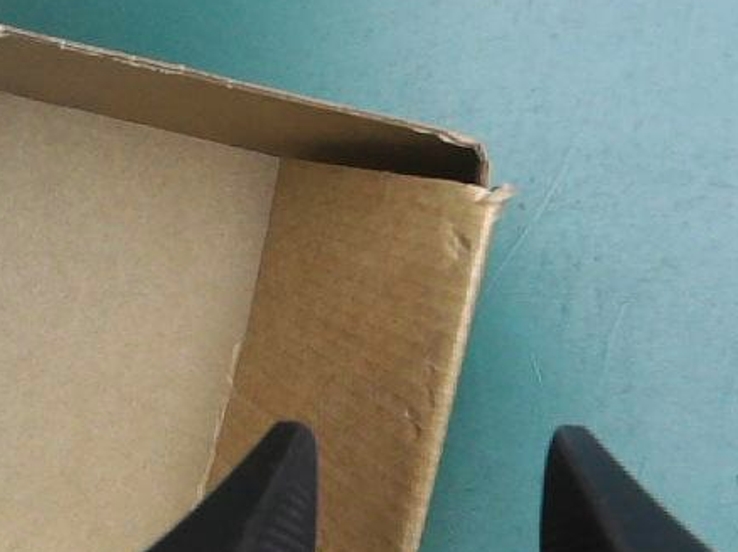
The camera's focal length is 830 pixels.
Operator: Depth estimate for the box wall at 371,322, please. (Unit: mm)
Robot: 206 mm.
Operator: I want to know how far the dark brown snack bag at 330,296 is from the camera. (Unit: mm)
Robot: There isn't a dark brown snack bag in this view.
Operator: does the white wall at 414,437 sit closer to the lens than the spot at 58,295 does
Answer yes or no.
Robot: I can't answer that: there isn't a white wall in the photo.
